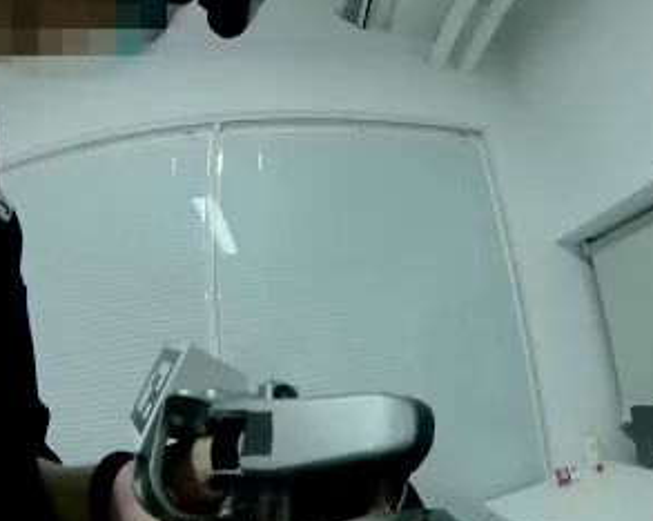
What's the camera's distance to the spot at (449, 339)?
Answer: 1.20 meters.
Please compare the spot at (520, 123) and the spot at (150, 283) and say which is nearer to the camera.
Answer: The spot at (150, 283).
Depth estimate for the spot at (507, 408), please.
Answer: 1.09 meters.
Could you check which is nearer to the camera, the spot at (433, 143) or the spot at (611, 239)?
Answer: The spot at (611, 239).
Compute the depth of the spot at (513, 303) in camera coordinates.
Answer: 1.26 meters.
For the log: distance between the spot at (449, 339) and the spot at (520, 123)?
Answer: 1.26 meters.
